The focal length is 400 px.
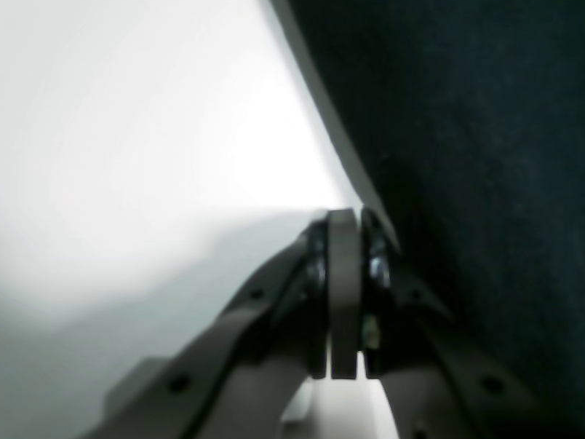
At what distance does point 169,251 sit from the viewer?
118mm

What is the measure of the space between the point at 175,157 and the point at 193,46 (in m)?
0.03

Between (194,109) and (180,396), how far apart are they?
81 mm

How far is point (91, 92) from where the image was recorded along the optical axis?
11.7 cm

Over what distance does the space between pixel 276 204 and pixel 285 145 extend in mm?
17

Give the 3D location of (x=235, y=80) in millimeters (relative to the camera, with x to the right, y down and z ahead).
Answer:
(-16, -39, 117)

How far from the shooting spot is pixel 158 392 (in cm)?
6.3

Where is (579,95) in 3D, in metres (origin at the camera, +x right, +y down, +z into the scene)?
(0.096, -0.042, 0.124)

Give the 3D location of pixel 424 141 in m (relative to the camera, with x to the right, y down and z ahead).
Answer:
(0.042, -0.025, 0.123)

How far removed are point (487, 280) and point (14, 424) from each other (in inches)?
5.73

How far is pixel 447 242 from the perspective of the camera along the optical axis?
0.12 metres

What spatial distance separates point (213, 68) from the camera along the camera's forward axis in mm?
117

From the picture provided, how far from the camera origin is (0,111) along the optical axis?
0.12 m

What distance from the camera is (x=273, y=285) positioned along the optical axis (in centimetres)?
8.7

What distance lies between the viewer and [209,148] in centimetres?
11.7

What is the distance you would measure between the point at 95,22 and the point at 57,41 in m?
0.01

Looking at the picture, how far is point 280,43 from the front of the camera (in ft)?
0.38

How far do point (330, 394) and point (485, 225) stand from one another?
2.84 inches
